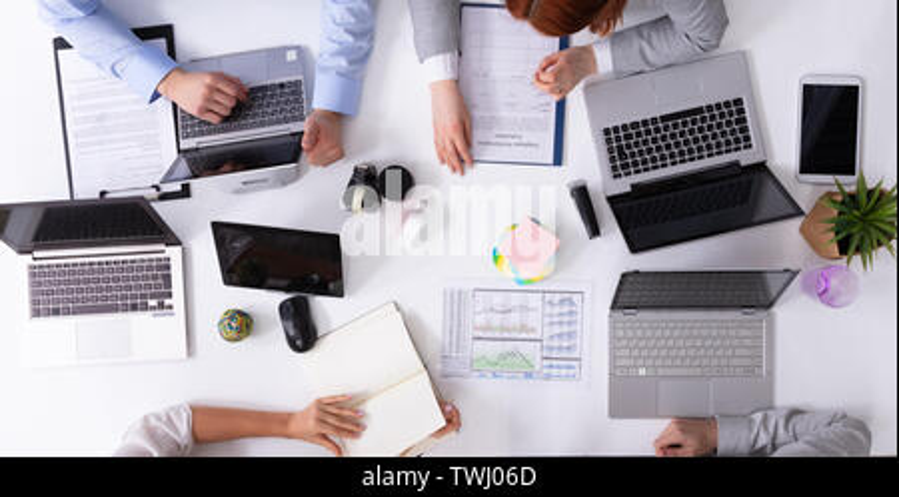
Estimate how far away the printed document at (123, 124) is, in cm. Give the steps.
Edges: (75, 50), (75, 199)
Physical size parallel to the image plane ≈ 32.6 cm
Apparent size = 199 − 50 = 149 px
Focal length ≈ 650 px
Depth = focal length × physical size / apparent size = 650 × 32.6 / 149 = 142.2 cm
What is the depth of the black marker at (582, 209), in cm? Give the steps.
Edges: (575, 180), (594, 238)
Physical size parallel to the image plane ≈ 12.8 cm
Apparent size = √((594 − 575)² + (238 − 180)²) = 61 px
Depth = focal length × physical size / apparent size = 650 × 12.8 / 61 = 136.4 cm
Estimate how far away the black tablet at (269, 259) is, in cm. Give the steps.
Edges: (215, 253), (343, 267)
Physical size parallel to the image plane ≈ 26.4 cm
Apparent size = √((343 − 215)² + (267 − 253)²) = 129 px
Depth = focal length × physical size / apparent size = 650 × 26.4 / 129 = 133.0 cm
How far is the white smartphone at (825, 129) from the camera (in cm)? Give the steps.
Edges: (831, 75), (828, 184)
Physical size parallel to the image plane ≈ 23.1 cm
Apparent size = √((831 − 828)² + (184 − 75)²) = 109 px
Depth = focal length × physical size / apparent size = 650 × 23.1 / 109 = 137.8 cm
